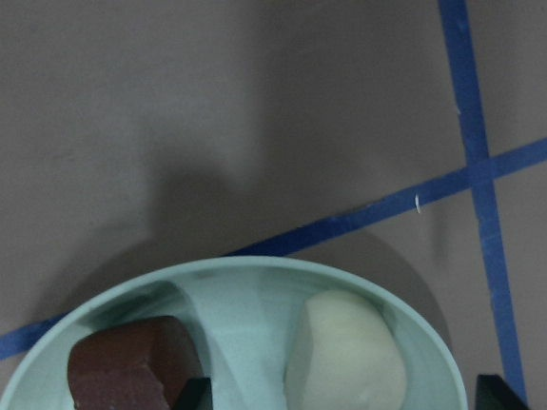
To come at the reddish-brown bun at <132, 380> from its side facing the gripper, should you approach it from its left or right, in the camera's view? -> right
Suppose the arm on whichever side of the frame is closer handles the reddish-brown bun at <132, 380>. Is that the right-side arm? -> no
